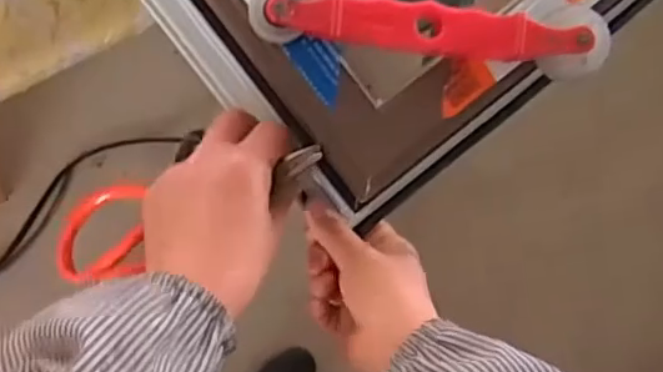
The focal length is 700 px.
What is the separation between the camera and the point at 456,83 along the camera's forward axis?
0.40 meters

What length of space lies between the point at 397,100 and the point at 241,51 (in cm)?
9.5

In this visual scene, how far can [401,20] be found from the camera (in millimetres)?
381

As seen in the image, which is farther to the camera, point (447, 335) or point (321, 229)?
point (321, 229)

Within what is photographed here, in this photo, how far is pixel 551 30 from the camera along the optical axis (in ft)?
1.27

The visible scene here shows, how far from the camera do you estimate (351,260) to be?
41.6 centimetres

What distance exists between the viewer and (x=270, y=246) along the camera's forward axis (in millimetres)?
386

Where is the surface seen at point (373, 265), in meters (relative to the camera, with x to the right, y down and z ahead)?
(0.025, 0.046, 0.406)

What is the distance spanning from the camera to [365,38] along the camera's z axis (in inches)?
14.82

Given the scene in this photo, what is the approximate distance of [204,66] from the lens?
44.8 centimetres

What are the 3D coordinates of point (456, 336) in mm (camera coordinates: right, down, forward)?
(67, 81, 375)

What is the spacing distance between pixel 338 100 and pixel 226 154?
0.228 ft

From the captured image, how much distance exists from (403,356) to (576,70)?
7.40 inches

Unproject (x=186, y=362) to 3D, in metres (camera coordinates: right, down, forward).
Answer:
(-0.070, 0.085, 0.332)

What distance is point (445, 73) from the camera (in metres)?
0.40

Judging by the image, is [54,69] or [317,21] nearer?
[317,21]

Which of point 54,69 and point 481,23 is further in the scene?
point 54,69

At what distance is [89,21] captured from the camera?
445 millimetres

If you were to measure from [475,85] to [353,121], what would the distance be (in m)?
0.07

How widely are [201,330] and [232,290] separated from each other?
0.107 ft

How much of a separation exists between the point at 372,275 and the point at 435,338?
0.05 metres
